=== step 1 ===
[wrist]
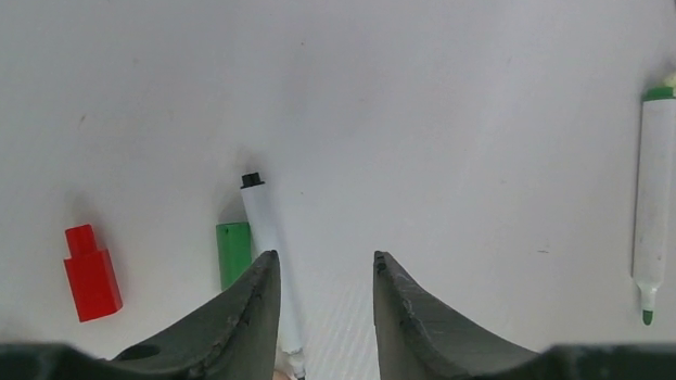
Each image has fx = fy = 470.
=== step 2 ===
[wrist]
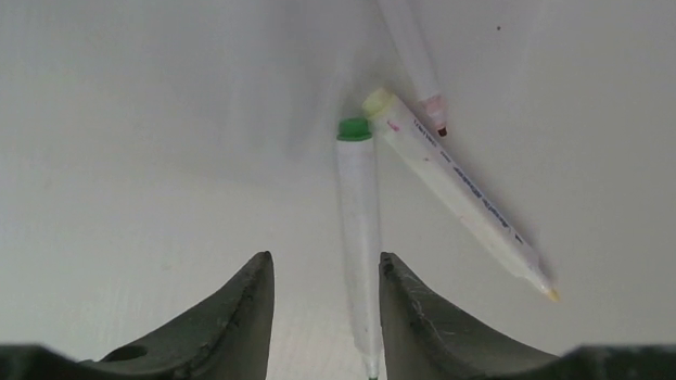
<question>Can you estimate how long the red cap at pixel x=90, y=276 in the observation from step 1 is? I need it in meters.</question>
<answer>0.034 metres.</answer>
